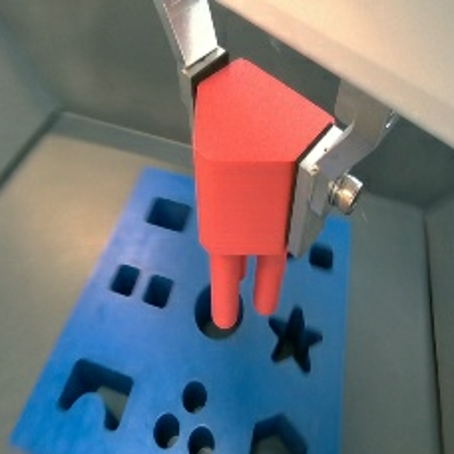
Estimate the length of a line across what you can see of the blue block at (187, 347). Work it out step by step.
Actual size ~ 22.4 cm
Edges: (71, 316), (340, 389)
Size in the image = sqrt((340 - 71)**2 + (389 - 316)**2) = 279 px
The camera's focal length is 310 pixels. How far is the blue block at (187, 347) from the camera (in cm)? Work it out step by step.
Distance = focal length * actual size / size in the image = 310 * 22.4 / 279 = 24.9 cm
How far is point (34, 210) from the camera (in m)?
0.38
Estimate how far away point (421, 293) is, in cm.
33.8
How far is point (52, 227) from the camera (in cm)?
36.9
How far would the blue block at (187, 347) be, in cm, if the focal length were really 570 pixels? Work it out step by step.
Distance = focal length * actual size / size in the image = 570 * 22.4 / 279 = 45.8 cm
